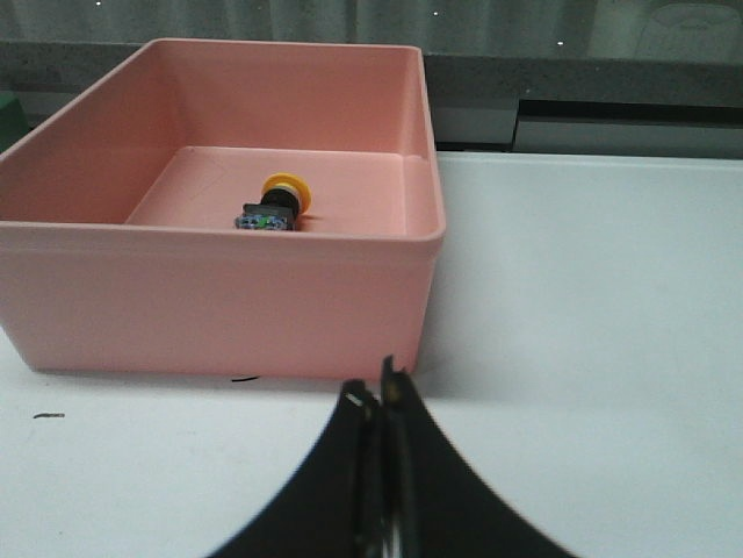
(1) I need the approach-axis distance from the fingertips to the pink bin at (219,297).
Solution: 16 cm.
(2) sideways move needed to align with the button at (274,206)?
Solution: 7 cm left.
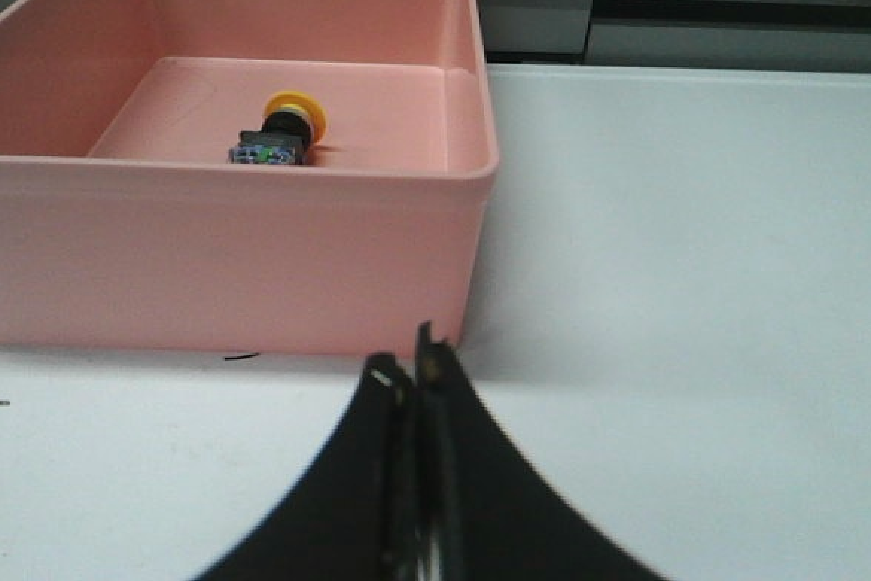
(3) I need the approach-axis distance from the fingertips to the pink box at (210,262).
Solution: 16 cm.
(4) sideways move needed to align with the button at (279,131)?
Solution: 7 cm left.
